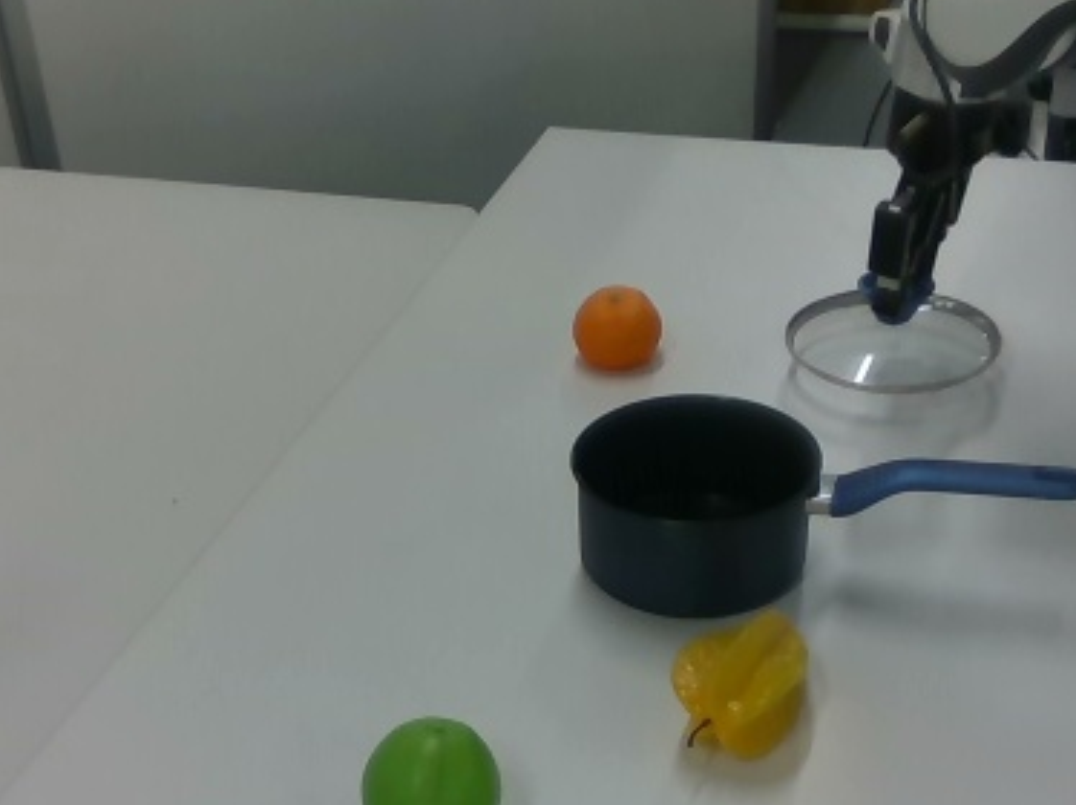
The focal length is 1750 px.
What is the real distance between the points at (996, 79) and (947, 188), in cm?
22.2
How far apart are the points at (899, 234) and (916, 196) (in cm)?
3.2
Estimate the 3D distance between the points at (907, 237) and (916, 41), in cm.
14.1
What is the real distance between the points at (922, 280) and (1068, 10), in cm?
36.6
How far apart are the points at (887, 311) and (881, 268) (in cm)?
4.9
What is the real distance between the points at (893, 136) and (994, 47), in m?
0.20
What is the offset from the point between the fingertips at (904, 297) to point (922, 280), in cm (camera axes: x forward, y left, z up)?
1.5, -1.8, 1.7
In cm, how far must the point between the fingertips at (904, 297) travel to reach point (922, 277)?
2.9
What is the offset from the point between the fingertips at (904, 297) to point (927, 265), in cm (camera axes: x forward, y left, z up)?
0.5, -2.0, 2.6
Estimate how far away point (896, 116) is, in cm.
130.4
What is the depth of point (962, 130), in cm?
128.1
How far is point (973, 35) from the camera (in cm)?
111.1
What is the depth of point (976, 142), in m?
1.29
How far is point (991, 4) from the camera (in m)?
1.10
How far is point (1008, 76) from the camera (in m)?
1.12
